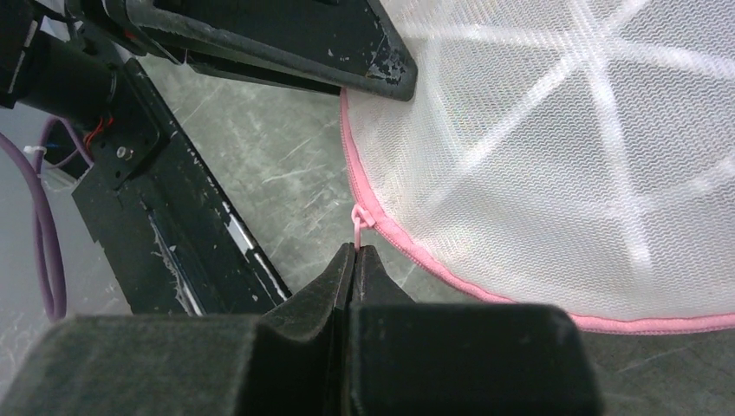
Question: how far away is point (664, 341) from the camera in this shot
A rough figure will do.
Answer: 18 cm

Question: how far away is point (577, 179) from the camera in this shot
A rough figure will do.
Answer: 10 cm

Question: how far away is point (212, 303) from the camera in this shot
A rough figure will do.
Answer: 27 cm

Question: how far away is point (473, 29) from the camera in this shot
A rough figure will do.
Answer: 11 cm

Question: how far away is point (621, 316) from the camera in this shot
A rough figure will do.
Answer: 11 cm

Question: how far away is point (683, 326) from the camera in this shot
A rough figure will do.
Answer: 11 cm

